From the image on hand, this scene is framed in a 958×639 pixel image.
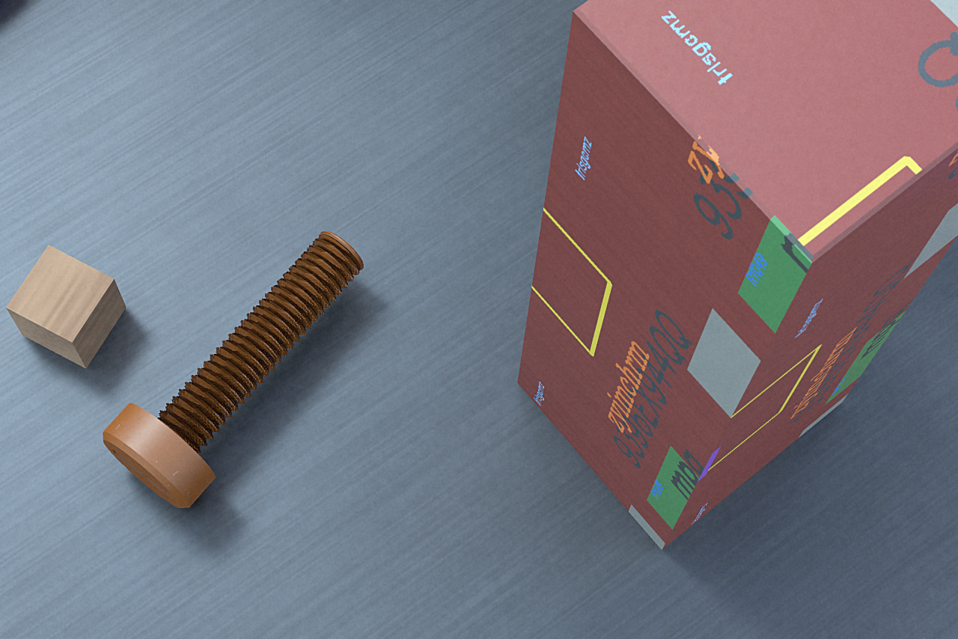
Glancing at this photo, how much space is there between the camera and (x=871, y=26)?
310 mm

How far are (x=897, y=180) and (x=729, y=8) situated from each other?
0.140 ft

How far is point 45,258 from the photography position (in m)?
0.484

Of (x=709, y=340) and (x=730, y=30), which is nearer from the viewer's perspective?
(x=730, y=30)

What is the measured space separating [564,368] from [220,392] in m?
0.093

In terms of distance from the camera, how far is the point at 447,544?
1.573 feet

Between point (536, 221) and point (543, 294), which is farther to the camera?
point (536, 221)

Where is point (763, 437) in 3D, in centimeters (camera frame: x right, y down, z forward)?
(7.0, 2.9, 43.6)

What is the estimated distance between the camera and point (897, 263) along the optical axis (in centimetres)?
36.0

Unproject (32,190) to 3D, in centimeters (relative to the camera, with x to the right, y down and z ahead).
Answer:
(-13.0, -3.8, 51.4)

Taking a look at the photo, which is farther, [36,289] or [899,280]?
[36,289]

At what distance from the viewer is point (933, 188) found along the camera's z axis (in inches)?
12.52

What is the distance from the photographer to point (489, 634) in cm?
47.1

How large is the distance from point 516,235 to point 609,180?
6.64 inches

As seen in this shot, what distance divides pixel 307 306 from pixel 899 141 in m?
0.217

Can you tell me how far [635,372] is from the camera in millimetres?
405

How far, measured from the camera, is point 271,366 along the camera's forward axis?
0.480m
